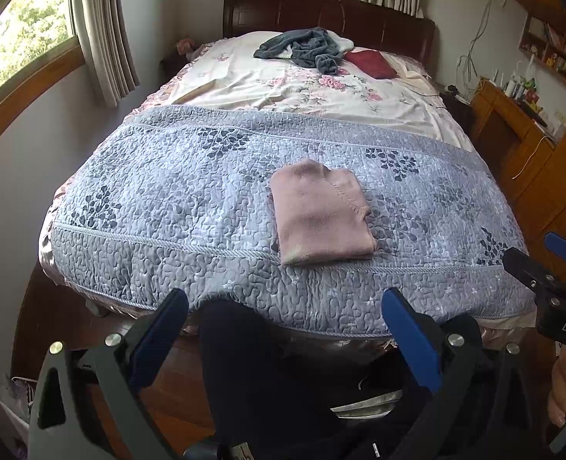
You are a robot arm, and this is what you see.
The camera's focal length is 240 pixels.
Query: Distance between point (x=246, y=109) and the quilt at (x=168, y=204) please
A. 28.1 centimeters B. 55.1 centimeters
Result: B
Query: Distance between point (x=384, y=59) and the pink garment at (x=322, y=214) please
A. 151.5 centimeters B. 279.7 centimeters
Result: A
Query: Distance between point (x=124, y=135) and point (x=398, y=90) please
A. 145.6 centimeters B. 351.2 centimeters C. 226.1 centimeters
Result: A
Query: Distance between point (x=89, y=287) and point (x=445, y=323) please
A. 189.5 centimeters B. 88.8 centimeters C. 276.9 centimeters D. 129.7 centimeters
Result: B
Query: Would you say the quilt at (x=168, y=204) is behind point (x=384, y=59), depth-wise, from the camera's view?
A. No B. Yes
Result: A
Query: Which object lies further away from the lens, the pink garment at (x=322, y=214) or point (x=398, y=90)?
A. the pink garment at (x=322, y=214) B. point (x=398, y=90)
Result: B
